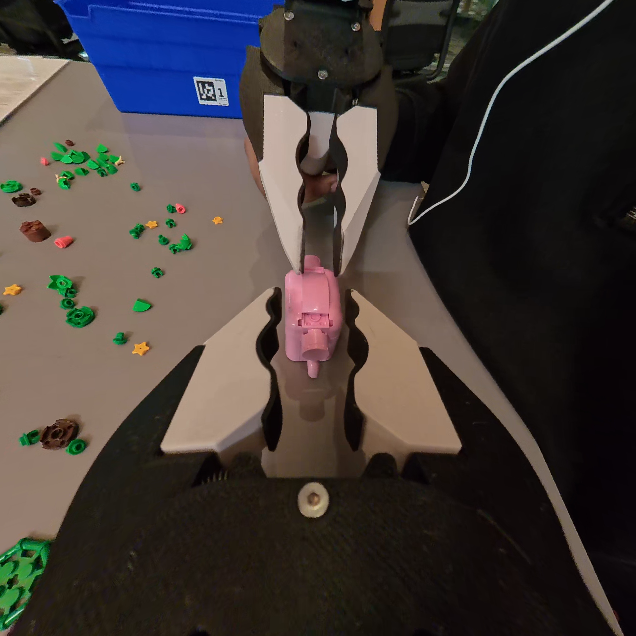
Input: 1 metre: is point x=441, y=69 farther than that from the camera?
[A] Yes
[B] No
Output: A
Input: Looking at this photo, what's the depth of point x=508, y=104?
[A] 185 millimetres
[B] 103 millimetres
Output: A
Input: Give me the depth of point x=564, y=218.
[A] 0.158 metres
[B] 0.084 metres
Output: A
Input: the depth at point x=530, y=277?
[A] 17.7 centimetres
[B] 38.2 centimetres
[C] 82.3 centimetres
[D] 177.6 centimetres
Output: A
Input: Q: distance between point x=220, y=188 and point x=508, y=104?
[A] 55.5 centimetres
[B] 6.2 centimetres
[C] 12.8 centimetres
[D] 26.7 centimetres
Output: D
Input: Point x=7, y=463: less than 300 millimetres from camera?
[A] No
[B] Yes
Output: B
